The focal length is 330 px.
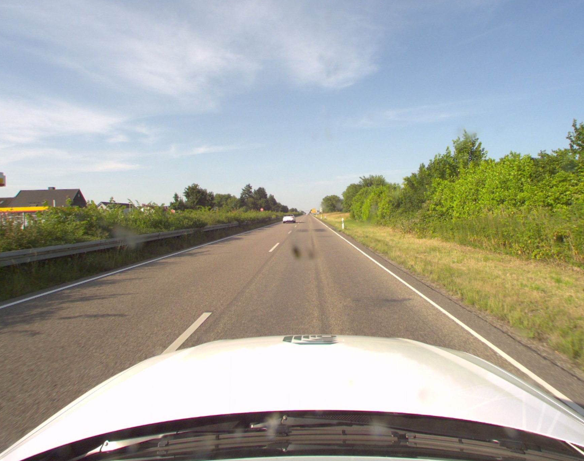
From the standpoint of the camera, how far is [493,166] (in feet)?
58.1

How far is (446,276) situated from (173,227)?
12313 millimetres

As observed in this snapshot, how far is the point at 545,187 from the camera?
13578 mm

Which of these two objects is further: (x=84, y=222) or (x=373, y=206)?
(x=373, y=206)

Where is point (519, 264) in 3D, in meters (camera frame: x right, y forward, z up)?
(6.75, 9.48, -0.97)

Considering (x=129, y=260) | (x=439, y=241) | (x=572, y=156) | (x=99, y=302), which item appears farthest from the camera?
(x=439, y=241)

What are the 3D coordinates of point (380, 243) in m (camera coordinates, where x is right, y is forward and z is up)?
(4.42, 16.02, -0.60)

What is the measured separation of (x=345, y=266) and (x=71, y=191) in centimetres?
7788

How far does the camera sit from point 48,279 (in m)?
7.78

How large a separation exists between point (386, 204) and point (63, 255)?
27393 millimetres

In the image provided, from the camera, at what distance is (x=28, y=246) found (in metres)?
8.00

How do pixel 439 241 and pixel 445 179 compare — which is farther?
pixel 445 179

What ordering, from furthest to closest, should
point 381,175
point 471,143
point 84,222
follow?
point 381,175, point 471,143, point 84,222

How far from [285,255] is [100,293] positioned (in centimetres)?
646

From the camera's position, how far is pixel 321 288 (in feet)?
21.9

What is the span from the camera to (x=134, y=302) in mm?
5919

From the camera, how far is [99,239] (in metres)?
10.3

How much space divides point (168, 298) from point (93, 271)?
4.23 metres

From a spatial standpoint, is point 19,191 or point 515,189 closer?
point 515,189

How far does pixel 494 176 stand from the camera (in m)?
17.0

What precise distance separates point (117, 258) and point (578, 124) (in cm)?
2097

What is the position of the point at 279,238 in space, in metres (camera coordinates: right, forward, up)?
(-0.74, 20.27, -0.45)

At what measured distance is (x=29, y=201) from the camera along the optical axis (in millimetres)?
67515
